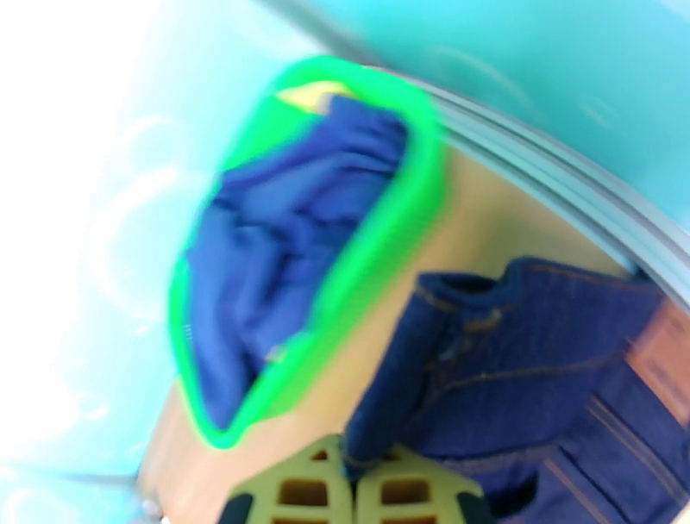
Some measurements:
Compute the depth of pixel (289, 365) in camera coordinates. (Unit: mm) 252 mm
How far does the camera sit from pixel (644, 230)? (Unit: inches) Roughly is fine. 9 in
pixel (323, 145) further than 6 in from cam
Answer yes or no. Yes
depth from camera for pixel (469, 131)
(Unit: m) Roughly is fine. 0.35 m
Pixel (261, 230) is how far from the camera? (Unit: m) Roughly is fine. 0.26 m
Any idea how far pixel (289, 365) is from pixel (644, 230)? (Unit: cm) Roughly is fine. 30 cm
